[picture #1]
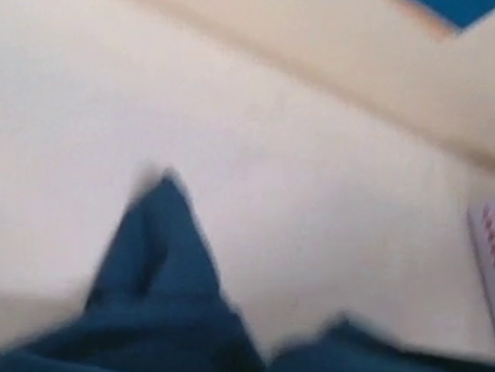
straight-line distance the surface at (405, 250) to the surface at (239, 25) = 0.276 m
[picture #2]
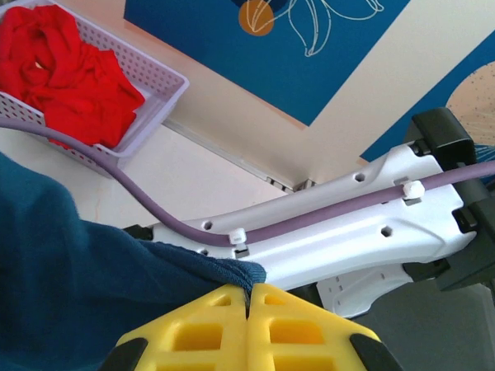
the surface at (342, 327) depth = 0.067 m
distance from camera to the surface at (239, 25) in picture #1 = 0.637 m
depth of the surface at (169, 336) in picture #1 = 0.437 m
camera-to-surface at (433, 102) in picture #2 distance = 0.553 m
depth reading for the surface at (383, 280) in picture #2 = 0.299 m
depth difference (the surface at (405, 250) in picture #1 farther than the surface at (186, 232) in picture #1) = 0.213 m
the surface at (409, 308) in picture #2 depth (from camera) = 0.671 m
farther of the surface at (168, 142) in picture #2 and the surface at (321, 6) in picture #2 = the surface at (168, 142) in picture #2
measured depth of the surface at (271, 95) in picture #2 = 0.633 m
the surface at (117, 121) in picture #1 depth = 0.512 m
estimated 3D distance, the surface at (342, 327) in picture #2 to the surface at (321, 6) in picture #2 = 0.540 m
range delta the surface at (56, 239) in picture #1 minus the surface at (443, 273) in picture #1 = -0.305 m
